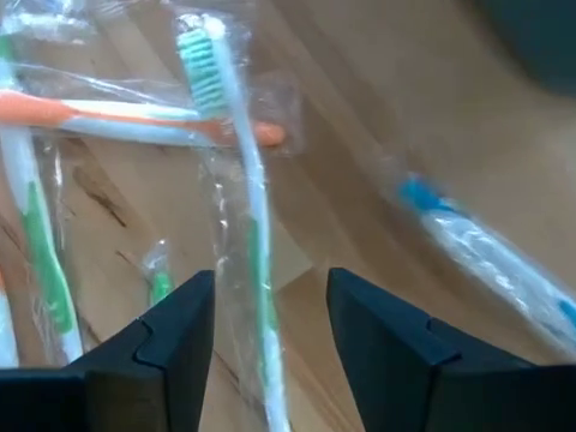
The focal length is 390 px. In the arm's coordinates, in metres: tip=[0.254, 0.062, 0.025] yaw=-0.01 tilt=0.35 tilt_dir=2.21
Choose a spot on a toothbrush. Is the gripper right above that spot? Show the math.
Toothbrush: at (202, 42)
Spot straight below the gripper: (289, 259)
Offset right in the picture ~ -0.027 m
Offset up in the picture ~ 0.072 m
Picture right, in the arm's axes = (cos(yaw), sin(yaw)) = (cos(-0.01), sin(-0.01)) = (1.000, -0.010)
Picture up, in the arm's axes = (-sin(yaw), cos(yaw)) = (0.010, 1.000)
Move = offset right * picture right + offset up * picture up = -0.027 * (1.000, -0.010) + 0.072 * (0.010, 1.000) = (-0.026, 0.072) m
Goal = tip + move = (0.254, 0.062) + (-0.026, 0.072) = (0.228, 0.134) m
Length of the move = sqrt((-0.026)**2 + 0.072**2) = 0.077 m
Lined up (within 0.02 m)? 0.077 >= 0.02, so no
